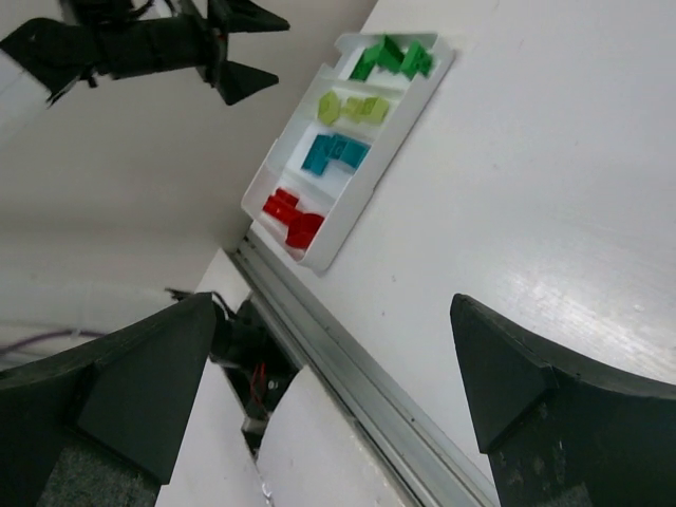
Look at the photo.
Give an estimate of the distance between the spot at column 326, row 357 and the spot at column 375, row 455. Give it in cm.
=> Around 14.0 centimetres, point to point.
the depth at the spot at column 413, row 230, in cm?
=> Around 47.2 centimetres.
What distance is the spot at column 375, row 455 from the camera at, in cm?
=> That's 39.9 centimetres.
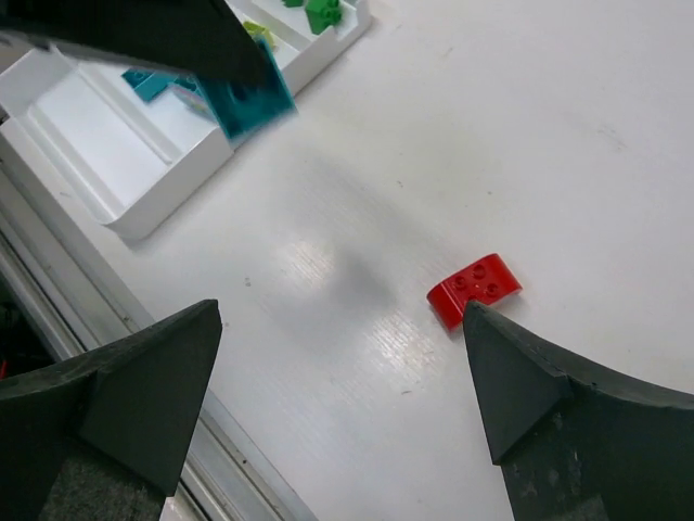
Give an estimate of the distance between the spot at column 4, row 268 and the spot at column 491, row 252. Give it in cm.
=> Around 47.1 centimetres, point to point.
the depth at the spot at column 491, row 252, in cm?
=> Around 34.4 centimetres.
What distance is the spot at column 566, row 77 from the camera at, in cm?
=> That's 38.8 centimetres.
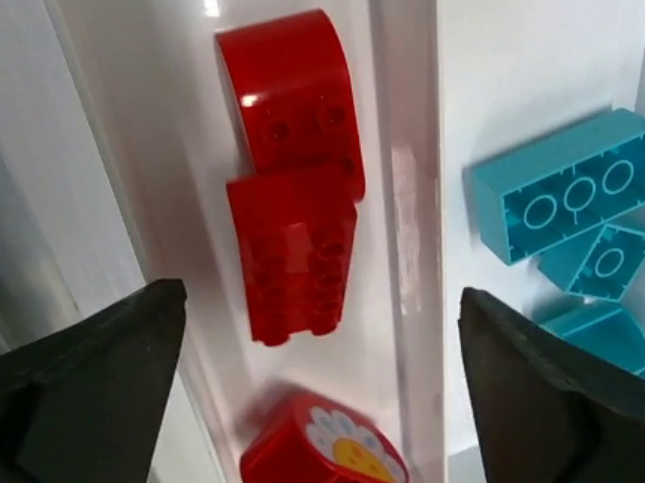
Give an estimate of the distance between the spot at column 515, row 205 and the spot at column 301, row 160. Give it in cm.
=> Around 7.9 centimetres, point to point.
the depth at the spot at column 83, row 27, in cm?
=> Around 15.1 centimetres.
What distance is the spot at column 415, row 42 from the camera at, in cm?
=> That's 17.4 centimetres.
